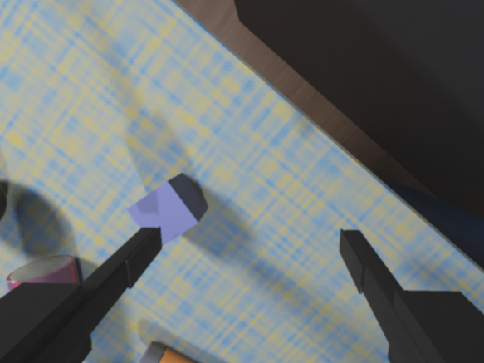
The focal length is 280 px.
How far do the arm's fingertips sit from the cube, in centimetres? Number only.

4.6

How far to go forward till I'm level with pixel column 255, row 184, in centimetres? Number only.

4.0

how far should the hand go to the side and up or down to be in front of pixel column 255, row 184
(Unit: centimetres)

right 0.1 / up 1.7

